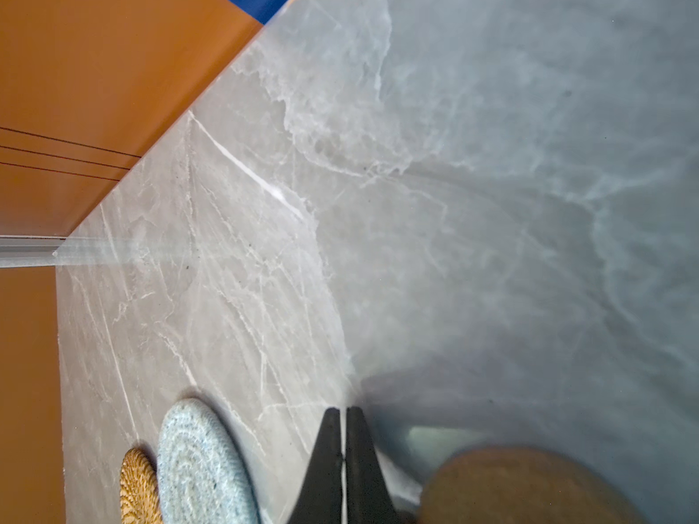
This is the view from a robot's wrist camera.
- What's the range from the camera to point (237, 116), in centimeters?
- around 14.2 cm
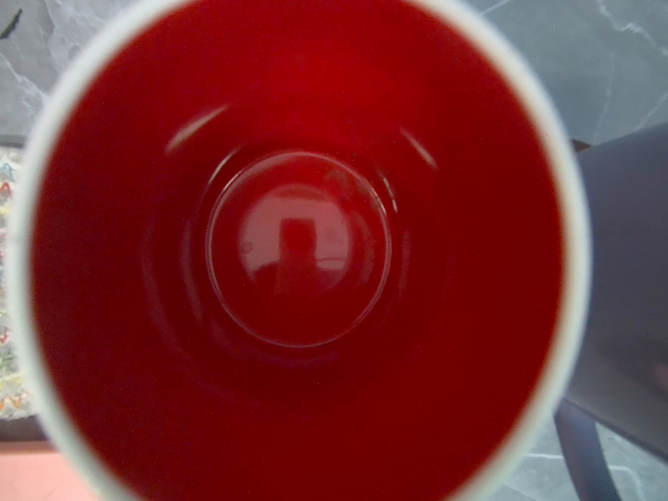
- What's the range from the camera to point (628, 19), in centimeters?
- around 14.9 cm
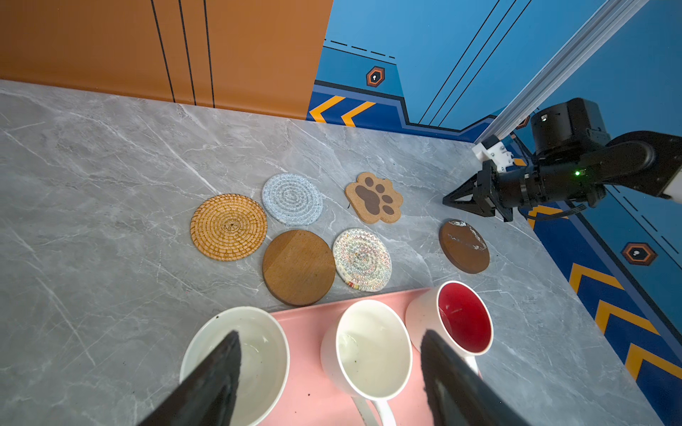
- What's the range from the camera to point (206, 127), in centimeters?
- around 45.4 cm
